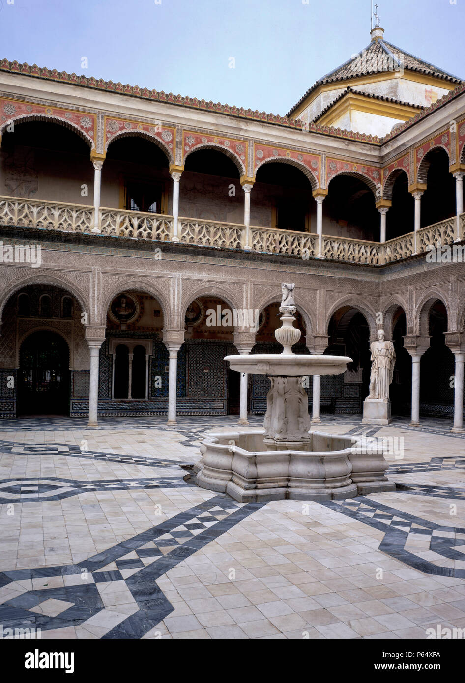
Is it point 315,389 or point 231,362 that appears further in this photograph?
point 315,389

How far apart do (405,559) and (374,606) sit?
2.61ft

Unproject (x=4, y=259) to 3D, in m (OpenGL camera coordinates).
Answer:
(-4.53, 1.63, -10.24)

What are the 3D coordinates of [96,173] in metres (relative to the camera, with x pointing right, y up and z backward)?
(-2.92, 3.61, -11.06)

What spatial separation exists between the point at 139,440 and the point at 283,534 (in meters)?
5.42

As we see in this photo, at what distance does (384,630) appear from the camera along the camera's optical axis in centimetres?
245

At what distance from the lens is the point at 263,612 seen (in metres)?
2.61

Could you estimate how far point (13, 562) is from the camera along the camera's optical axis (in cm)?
325

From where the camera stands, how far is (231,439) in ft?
20.5

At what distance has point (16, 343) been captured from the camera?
12219mm

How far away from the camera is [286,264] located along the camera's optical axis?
40.7 ft

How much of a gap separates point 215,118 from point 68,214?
408cm

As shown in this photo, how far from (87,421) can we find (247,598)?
9.66 m

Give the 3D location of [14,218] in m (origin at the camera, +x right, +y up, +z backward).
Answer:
(-4.31, 2.43, -10.16)

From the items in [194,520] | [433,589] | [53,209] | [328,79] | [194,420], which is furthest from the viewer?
[328,79]

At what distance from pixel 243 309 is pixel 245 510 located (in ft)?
25.8

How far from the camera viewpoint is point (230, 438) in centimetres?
623

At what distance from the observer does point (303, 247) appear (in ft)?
41.1

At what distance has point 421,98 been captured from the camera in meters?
15.9

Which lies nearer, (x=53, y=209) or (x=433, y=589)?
(x=433, y=589)

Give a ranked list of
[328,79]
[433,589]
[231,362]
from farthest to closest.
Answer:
[328,79] > [231,362] > [433,589]

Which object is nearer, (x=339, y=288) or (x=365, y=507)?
(x=365, y=507)

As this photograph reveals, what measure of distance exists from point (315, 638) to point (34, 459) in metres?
5.41
